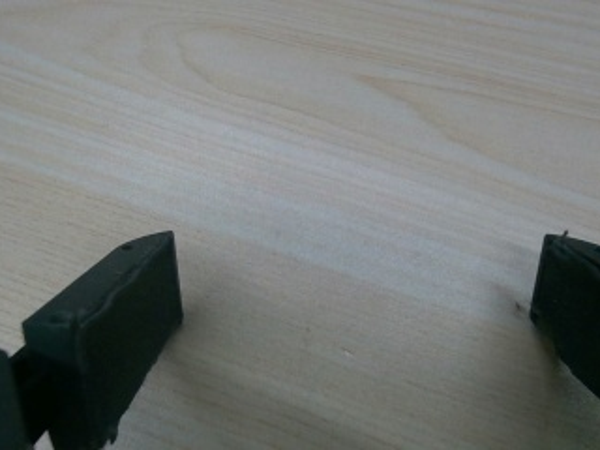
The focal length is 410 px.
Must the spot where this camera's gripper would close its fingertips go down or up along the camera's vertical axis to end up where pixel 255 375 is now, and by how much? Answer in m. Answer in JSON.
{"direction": "down", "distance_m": 0.029}

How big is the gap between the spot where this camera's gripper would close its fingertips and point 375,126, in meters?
0.043

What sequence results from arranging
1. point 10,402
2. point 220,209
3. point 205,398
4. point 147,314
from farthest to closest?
point 220,209 → point 205,398 → point 147,314 → point 10,402

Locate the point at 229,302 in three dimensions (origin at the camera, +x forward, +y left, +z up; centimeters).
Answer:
(10.5, 1.8, -2.0)

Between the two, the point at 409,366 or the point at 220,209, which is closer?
the point at 409,366

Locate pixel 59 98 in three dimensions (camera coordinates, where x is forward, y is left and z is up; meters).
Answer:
(0.141, 0.082, 0.043)

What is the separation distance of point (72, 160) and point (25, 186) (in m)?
0.015

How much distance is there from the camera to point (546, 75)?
0.136 metres

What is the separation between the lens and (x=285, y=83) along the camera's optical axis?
140 mm

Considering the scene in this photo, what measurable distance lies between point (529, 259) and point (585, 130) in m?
0.052

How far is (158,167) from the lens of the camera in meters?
0.126

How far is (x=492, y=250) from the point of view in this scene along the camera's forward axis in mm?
108

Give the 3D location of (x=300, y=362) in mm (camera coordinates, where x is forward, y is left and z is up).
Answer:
(97, 0, -33)

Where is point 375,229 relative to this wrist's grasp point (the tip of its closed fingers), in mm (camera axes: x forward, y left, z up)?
(0, -7, 5)

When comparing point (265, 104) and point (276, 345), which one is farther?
point (265, 104)

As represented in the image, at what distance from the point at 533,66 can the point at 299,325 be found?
12.1 cm

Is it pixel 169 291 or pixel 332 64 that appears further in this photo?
pixel 332 64

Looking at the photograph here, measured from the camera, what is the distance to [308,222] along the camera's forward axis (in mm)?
114

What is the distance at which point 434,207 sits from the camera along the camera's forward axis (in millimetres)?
115

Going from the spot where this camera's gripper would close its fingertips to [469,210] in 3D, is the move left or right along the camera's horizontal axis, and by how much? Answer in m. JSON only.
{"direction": "right", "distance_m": 0.034}

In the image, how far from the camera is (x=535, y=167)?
0.119 meters

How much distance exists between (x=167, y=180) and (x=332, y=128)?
0.053 meters

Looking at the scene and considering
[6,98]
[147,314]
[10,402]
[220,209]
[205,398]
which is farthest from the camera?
[6,98]

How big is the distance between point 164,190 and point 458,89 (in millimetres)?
101

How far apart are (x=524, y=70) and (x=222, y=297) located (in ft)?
0.413

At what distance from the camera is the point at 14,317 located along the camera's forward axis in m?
0.106

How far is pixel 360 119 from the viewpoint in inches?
5.14
